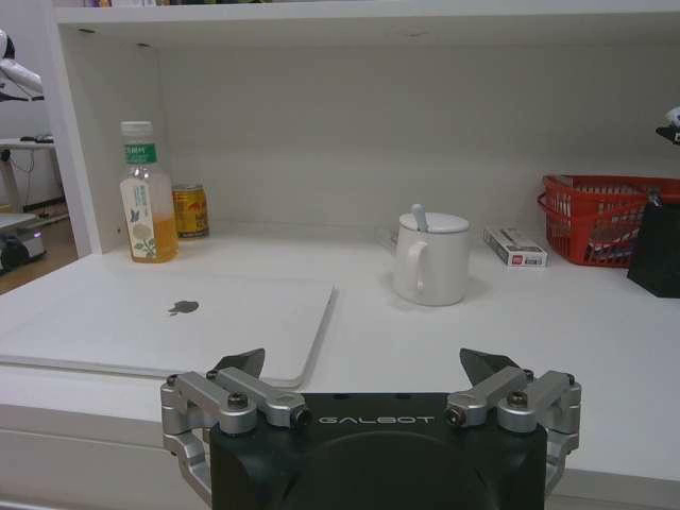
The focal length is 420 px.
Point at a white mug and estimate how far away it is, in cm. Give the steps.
Location: (432, 244)
Edge pixels: (428, 305), (437, 214)
Size in pixels = √((437 − 428)² + (305 − 214)²) = 91 px
Actual size ≈ 11.0 cm
Distance = focal length × actual size / size in pixels = 420 × 11.0 / 91 = 50.8 cm
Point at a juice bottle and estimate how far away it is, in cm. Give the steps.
Location: (145, 185)
Edge pixels: (137, 121), (154, 261)
Size in pixels = √((154 − 137)² + (261 − 121)²) = 141 px
Actual size ≈ 19.9 cm
Distance = focal length × actual size / size in pixels = 420 × 19.9 / 141 = 59.3 cm
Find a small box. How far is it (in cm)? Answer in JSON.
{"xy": [511, 244], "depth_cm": 65.5}
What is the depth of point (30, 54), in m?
3.645
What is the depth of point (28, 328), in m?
0.416
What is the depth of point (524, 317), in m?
0.475
